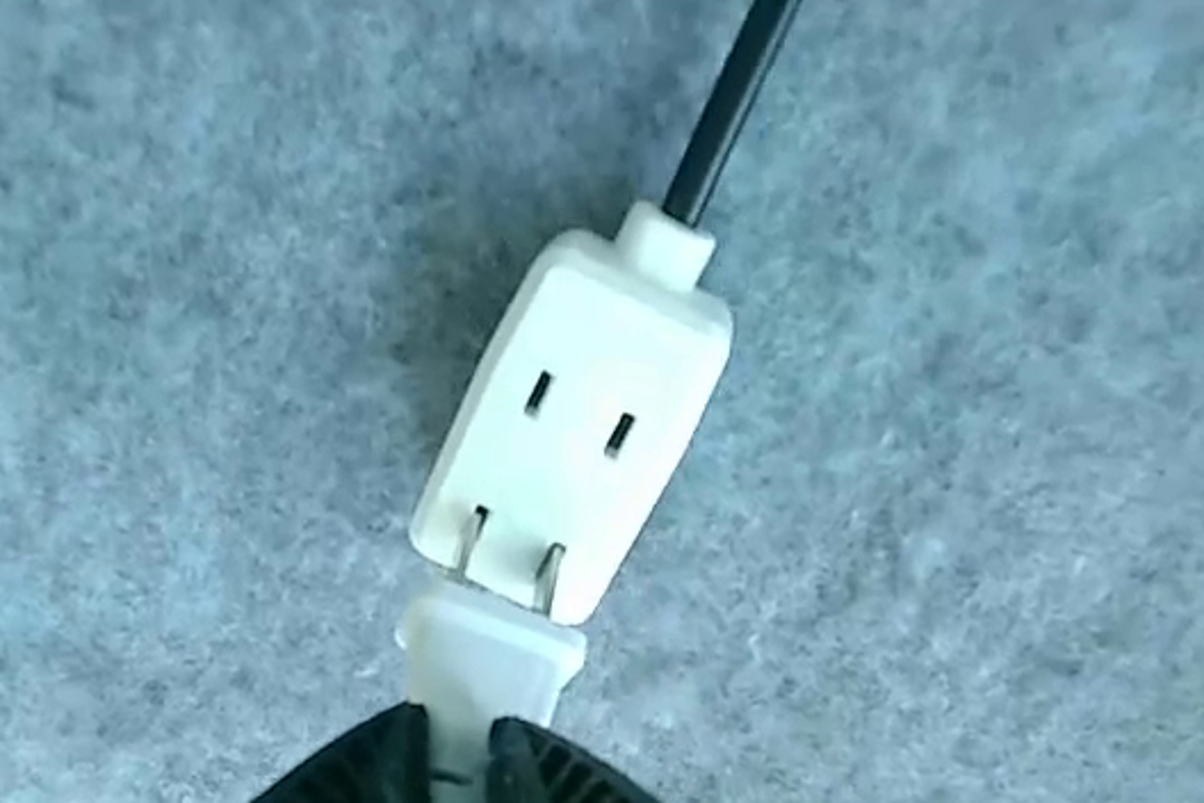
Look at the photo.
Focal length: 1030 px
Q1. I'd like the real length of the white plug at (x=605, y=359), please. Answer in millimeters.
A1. 53 millimeters.

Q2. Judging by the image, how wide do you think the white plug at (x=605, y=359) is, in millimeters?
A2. 29 millimeters.

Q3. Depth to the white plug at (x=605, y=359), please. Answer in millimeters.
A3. 129 millimeters.

